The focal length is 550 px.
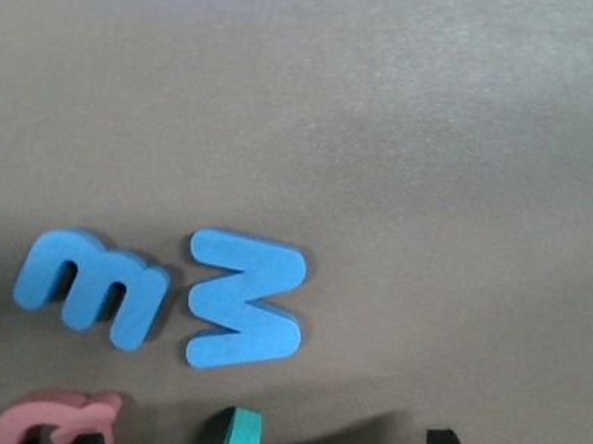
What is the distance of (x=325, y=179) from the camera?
0.15 metres

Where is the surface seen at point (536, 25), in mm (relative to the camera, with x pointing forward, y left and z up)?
(155, -68, 56)

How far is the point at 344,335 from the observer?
160 mm

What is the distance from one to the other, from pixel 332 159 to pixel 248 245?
1.34 inches

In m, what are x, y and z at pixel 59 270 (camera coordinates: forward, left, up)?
(0.146, 0.063, -0.013)

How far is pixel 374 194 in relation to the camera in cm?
15.7

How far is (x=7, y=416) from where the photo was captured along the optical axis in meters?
0.15

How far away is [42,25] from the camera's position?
0.15 metres

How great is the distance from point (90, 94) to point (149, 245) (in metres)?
0.04

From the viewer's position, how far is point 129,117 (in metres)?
0.15

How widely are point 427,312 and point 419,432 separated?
38mm

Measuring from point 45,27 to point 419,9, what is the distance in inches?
4.00

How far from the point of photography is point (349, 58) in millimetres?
153

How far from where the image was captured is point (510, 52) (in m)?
0.15

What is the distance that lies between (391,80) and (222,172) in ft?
0.18

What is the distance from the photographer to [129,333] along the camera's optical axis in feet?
0.48

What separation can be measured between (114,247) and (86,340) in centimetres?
2.8

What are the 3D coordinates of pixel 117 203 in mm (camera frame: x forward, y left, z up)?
(152, 50, 5)
